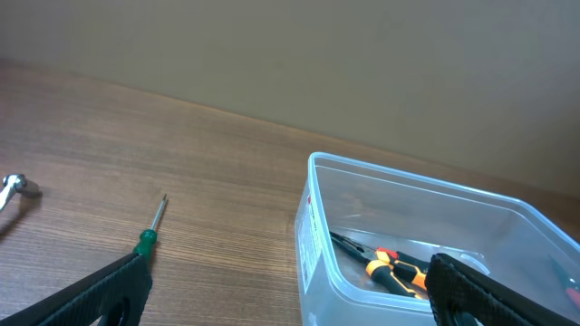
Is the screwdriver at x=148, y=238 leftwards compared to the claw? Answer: yes
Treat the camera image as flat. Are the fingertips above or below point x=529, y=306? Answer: above
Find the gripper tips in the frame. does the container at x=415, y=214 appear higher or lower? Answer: higher
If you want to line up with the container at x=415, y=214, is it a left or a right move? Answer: right
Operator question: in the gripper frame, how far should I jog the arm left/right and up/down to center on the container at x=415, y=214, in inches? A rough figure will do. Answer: right 6 inches, down 6 inches
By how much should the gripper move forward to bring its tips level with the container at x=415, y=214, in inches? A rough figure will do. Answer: ~10 inches
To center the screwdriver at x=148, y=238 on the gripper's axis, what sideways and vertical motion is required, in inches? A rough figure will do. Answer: left 5 inches, down 4 inches
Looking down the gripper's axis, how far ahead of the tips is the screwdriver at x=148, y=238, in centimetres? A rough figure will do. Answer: ~15 centimetres
